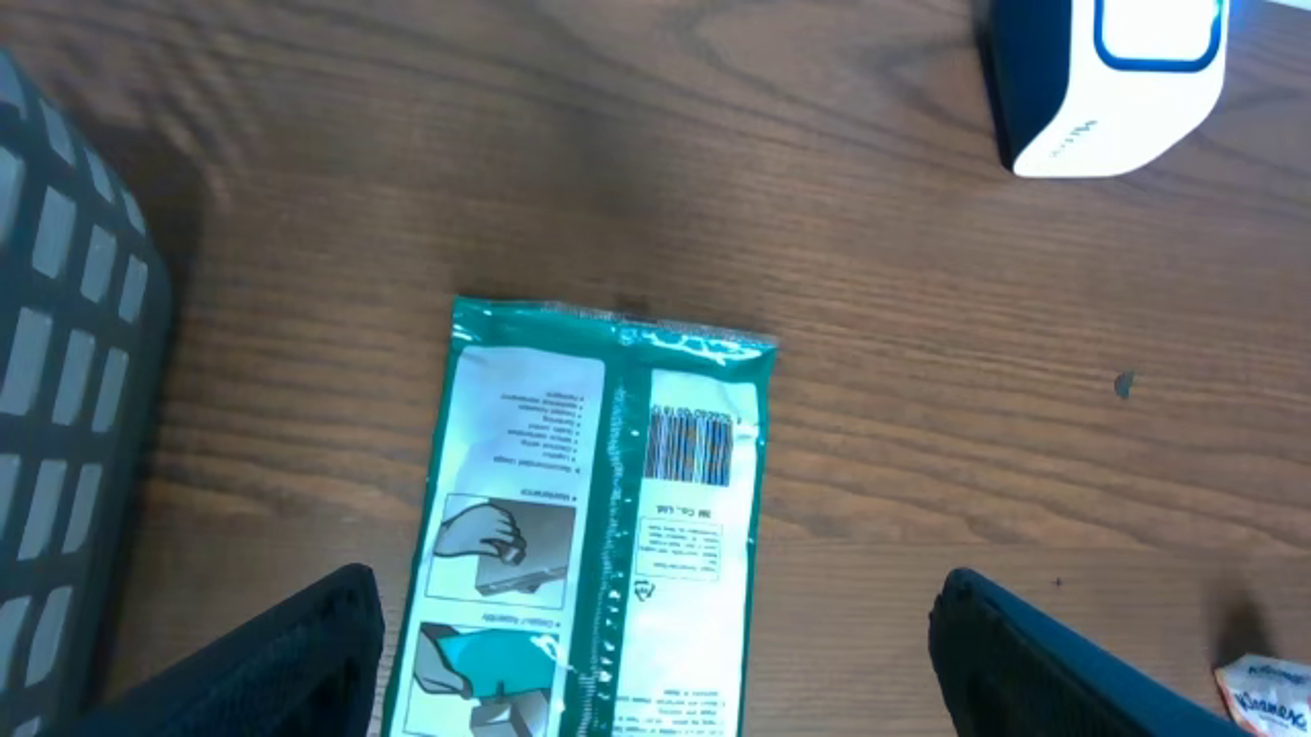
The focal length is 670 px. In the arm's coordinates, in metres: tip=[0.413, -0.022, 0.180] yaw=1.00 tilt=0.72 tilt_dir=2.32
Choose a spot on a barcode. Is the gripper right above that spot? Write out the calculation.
Barcode: pixel (689, 432)
Going straight down, the gripper lands at: (562, 557)
Error right in the picture ≈ 0.050 m
Error up in the picture ≈ 0.050 m
Picture right, in the arm's axes = (cos(yaw), sin(yaw)) = (cos(1.00), sin(1.00)) = (0.540, 0.841)
Picture up, in the arm's axes = (-sin(yaw), cos(yaw)) = (-0.841, 0.540)
Move = error right · picture right + error up · picture up = 0.050 · (0.540, 0.841) + 0.050 · (-0.841, 0.540) = (-0.015, 0.069) m
New position = tip + move = (0.413, -0.022) + (-0.015, 0.069) = (0.398, 0.047) m
Distance to move = √((-0.015)² + 0.069²) = 0.071 m
Lined up (within 0.02 m)? 0.071 ≥ 0.02, so no
